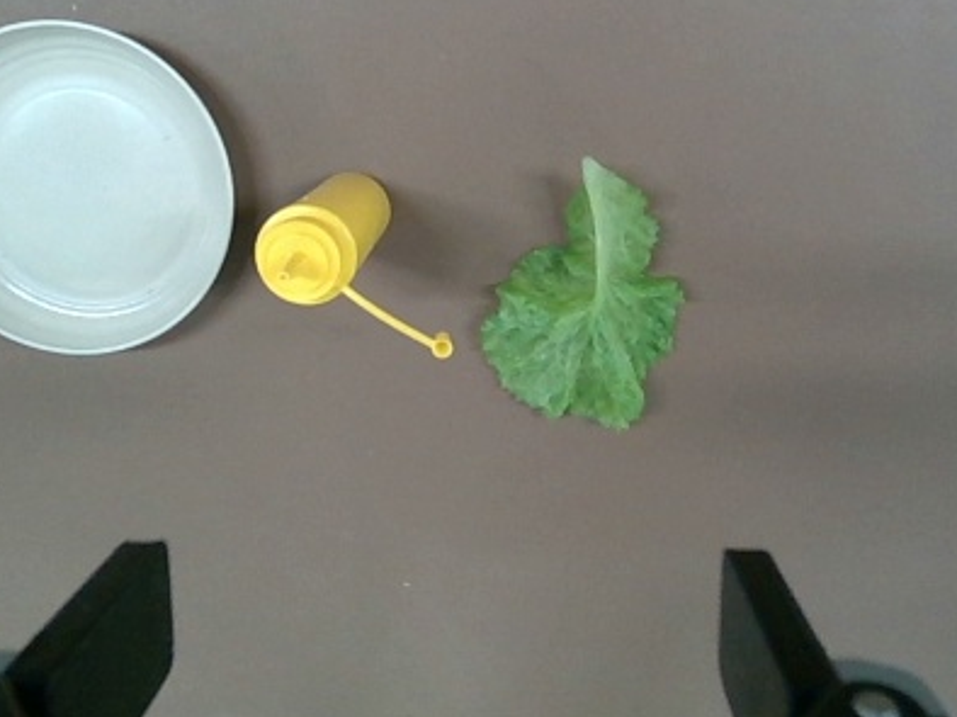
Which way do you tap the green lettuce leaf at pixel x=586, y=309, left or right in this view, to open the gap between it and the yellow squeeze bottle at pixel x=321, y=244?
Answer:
right
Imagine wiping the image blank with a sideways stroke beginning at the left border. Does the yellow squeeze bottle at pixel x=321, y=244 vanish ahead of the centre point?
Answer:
yes
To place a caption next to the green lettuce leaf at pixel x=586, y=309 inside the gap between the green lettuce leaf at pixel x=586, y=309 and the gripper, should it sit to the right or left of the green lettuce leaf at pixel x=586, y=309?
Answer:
left
